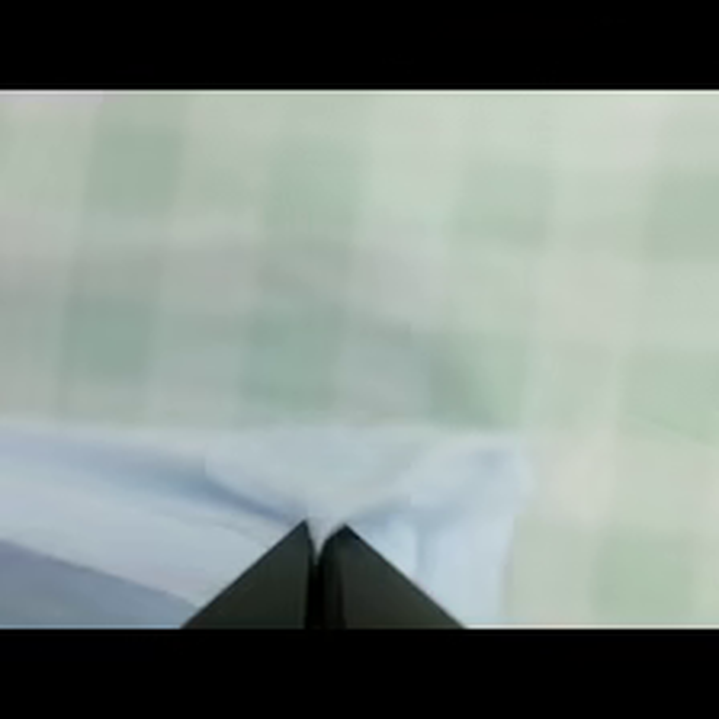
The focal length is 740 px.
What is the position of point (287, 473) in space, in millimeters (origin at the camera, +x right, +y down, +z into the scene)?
(-10, 30, 301)

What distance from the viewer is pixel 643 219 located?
0.296m

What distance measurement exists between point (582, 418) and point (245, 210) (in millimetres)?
161

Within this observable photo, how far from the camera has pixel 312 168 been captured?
0.304 metres

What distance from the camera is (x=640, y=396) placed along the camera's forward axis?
0.294m

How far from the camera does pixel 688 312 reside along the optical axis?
293 millimetres

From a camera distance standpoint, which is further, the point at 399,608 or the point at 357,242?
the point at 357,242

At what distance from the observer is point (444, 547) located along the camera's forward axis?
0.297 m

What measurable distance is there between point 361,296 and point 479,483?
90 millimetres

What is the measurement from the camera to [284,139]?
0.306 metres

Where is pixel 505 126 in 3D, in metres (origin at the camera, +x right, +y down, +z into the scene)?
(0.079, -0.111, 0.300)

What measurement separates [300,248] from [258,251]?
0.017 m

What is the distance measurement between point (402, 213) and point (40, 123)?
0.158m

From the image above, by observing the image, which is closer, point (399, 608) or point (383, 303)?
point (399, 608)

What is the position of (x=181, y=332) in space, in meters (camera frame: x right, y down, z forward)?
(-0.054, -0.028, 0.305)

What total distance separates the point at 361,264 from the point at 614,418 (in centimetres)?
11.9

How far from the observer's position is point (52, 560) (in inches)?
11.98

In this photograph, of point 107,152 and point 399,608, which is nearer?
point 399,608

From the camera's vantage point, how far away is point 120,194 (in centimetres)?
30.8

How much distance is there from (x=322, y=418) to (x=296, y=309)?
4.6 cm

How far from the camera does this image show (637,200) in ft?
0.973
